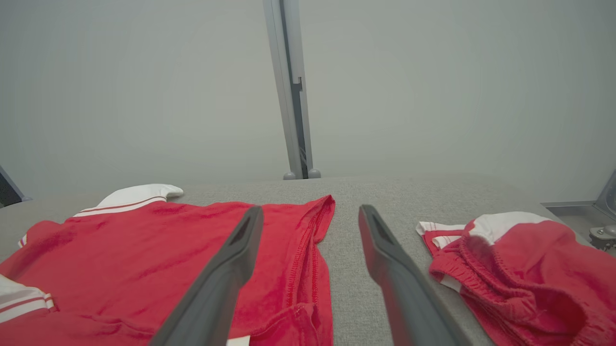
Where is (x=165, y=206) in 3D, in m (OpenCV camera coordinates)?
(-0.208, 0.021, 0.347)

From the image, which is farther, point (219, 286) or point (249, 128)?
point (249, 128)

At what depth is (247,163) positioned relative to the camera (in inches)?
28.37

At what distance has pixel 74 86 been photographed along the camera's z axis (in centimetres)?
60.9

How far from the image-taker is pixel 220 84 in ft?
1.984

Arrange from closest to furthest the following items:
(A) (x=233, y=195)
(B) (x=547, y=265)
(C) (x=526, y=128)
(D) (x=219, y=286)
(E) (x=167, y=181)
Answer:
(D) (x=219, y=286), (B) (x=547, y=265), (A) (x=233, y=195), (C) (x=526, y=128), (E) (x=167, y=181)

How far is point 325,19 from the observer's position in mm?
527

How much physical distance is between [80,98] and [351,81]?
0.732 metres

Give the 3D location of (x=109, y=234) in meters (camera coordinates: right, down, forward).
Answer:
(-0.267, 0.056, 0.315)

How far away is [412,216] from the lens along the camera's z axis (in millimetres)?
303

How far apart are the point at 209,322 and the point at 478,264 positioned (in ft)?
0.728

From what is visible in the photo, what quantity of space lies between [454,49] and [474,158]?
30.8cm

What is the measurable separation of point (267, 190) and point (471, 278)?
1.001 feet

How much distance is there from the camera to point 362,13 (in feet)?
1.694

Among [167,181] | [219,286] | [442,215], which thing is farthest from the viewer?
[167,181]

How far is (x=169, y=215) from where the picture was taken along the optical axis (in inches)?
13.28

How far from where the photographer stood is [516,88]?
0.570m

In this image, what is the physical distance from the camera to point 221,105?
633mm

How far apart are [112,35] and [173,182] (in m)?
0.410

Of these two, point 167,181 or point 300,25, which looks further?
point 167,181

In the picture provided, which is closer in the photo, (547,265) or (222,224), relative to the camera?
(547,265)

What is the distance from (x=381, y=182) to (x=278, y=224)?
0.191 metres

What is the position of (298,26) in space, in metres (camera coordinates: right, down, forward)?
(-0.020, -0.383, 0.538)
